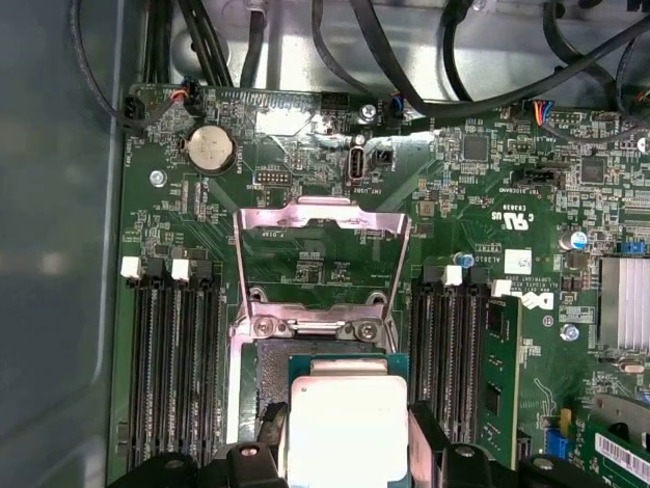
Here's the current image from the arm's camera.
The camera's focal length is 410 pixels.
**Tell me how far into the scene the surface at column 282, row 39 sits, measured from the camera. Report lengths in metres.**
0.206

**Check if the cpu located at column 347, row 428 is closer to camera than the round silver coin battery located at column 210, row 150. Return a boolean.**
True

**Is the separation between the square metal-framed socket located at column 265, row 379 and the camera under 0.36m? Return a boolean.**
True

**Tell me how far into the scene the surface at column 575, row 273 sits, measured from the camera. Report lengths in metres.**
0.195

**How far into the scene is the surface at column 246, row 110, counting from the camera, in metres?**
0.190

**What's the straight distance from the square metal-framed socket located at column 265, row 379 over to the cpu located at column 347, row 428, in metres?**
0.052

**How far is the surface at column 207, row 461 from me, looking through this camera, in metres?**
0.181

